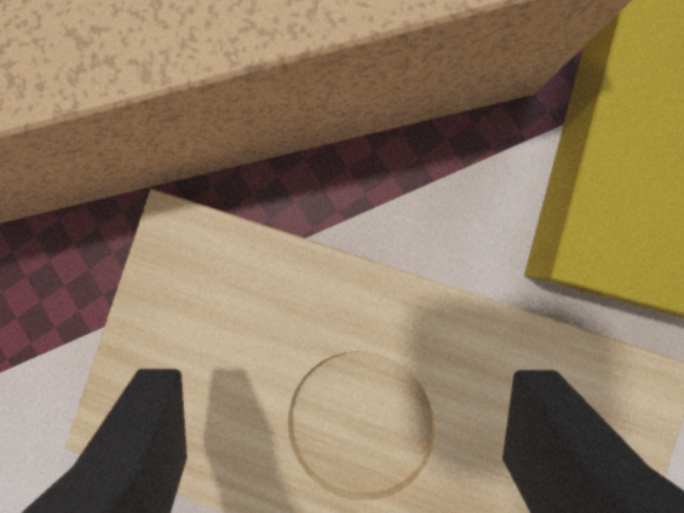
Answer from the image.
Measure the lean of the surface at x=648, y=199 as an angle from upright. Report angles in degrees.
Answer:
~90°.
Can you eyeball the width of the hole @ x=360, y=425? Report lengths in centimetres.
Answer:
~3.9 cm.
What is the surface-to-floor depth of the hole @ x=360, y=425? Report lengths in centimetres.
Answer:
~0.5 cm.
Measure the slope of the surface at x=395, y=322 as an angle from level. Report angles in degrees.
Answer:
~0°.
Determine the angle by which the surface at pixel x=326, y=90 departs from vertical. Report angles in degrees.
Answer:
~0°.
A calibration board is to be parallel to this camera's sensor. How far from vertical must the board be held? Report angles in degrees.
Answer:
~88°.
